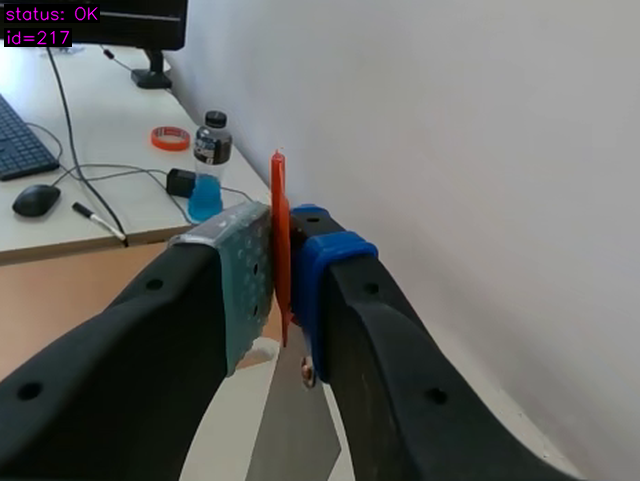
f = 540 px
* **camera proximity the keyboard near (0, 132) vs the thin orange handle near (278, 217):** The thin orange handle
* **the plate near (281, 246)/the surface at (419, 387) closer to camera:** The surface at (419, 387)
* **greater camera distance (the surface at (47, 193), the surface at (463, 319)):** The surface at (47, 193)
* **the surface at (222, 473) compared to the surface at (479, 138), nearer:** The surface at (222, 473)
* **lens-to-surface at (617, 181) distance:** 58.8 centimetres
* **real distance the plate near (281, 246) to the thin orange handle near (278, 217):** 0.7 centimetres
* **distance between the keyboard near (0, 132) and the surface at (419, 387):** 133.7 centimetres
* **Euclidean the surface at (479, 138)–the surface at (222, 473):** 53.1 centimetres
